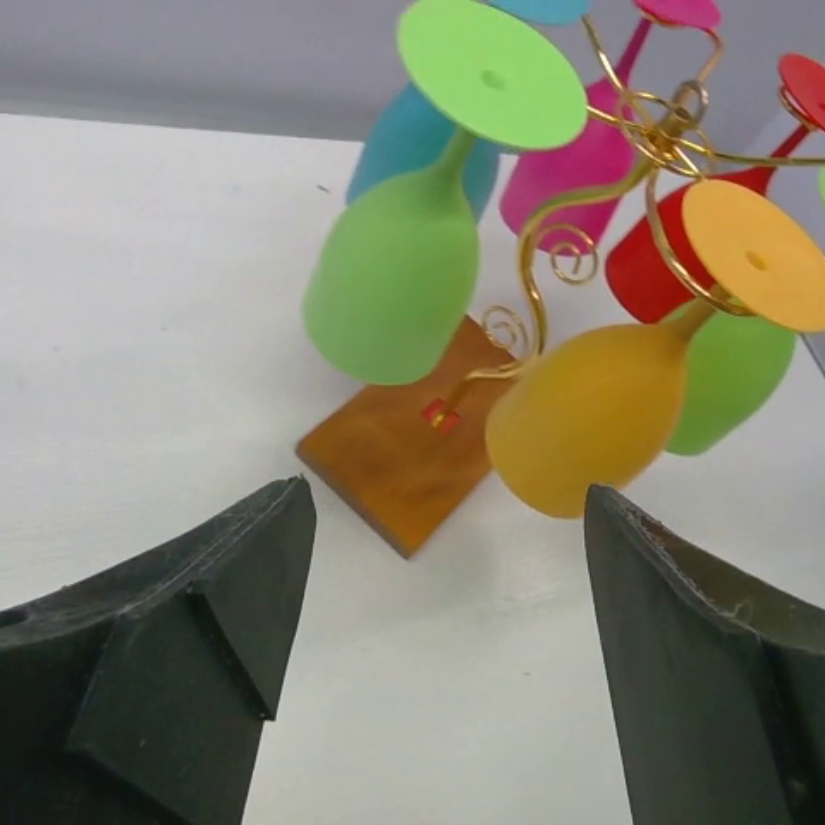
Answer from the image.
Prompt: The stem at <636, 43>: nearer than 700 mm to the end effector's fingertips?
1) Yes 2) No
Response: 1) Yes

